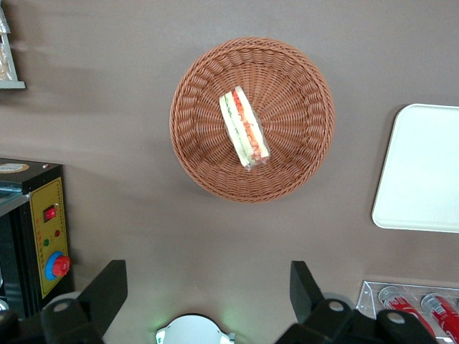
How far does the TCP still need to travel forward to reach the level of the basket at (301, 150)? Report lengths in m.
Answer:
0.393 metres.
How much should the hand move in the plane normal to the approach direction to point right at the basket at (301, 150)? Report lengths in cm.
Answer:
Move 15.2 centimetres to the right and 3.8 centimetres up.
